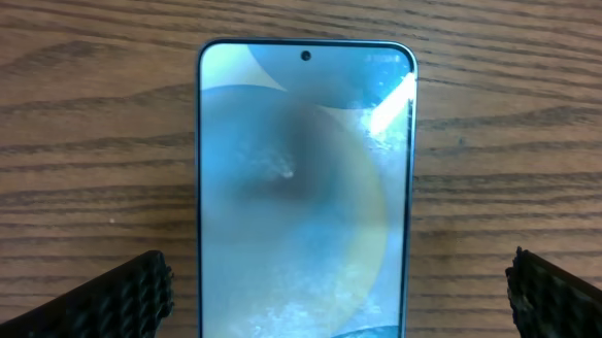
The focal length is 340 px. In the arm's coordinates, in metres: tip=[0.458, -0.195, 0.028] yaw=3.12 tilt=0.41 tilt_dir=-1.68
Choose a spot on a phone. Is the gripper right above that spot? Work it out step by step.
Phone: pixel (304, 194)
Where the gripper would land: (325, 245)
Error right in the picture ≈ -0.007 m
Error up in the picture ≈ 0.018 m
Picture right, in the arm's axes = (cos(yaw), sin(yaw)) = (cos(3.12), sin(3.12)) = (-1.000, 0.022)
Picture up, in the arm's axes = (-sin(yaw), cos(yaw)) = (-0.022, -1.000)
Move = error right * picture right + error up * picture up = -0.007 * (-1.000, 0.022) + 0.018 * (-0.022, -1.000) = (0.007, -0.018) m
New position = tip + move = (0.458, -0.195) + (0.007, -0.018) = (0.465, -0.213) m
Length of the move = sqrt(0.007^2 + (-0.018)^2) = 0.019 m
Lined up (within 0.02 m)? 0.019 < 0.02, so yes
